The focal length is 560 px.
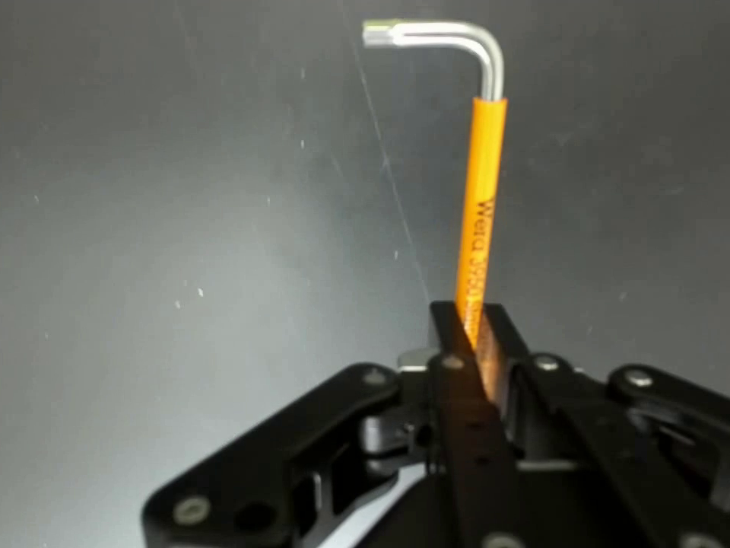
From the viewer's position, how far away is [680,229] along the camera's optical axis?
0.254 m

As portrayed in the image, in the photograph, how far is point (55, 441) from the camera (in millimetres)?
290

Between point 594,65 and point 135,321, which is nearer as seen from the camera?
point 594,65

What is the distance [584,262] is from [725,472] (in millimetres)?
165

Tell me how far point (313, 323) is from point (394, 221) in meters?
0.063

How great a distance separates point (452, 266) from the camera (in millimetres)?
261

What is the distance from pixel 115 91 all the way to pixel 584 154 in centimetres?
20.9

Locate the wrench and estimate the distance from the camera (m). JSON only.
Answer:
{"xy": [480, 198], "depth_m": 0.153}

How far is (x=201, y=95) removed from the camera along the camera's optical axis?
0.807ft

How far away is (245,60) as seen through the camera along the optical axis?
9.53 inches

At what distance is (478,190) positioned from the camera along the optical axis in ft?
0.498

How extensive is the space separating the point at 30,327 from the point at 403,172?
197mm

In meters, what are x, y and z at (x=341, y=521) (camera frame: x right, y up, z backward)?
(-0.005, -0.049, -0.110)

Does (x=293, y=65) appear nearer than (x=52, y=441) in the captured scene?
Yes

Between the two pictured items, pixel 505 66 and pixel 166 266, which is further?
pixel 166 266

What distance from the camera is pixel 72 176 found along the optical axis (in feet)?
0.842

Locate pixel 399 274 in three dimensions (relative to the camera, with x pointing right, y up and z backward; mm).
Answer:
(16, 0, -263)

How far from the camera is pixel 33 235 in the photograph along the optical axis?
10.39 inches
